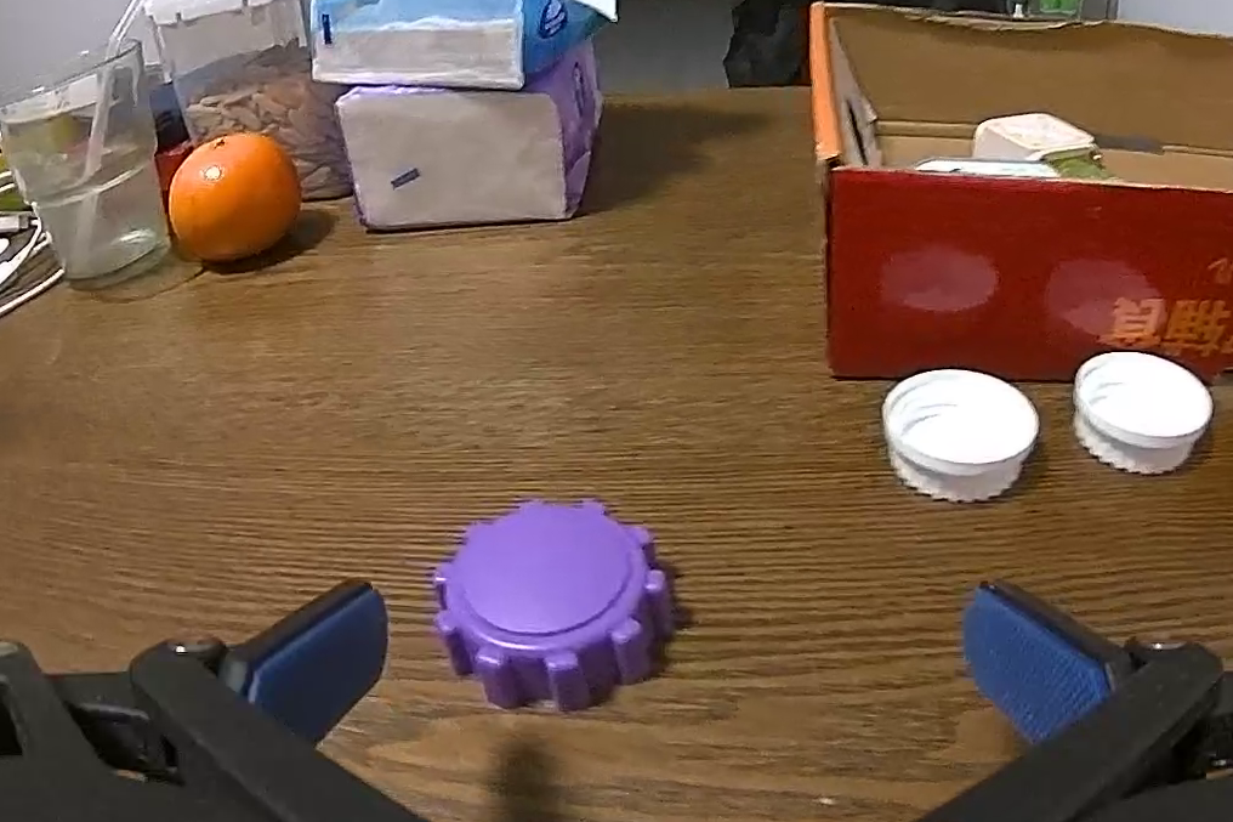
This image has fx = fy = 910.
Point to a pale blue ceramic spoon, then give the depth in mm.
This photo doesn't show any pale blue ceramic spoon.
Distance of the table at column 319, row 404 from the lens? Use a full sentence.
The distance from the camera to the table at column 319, row 404 is 287 mm.
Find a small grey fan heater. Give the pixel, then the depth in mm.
No small grey fan heater in view, so I can't say.
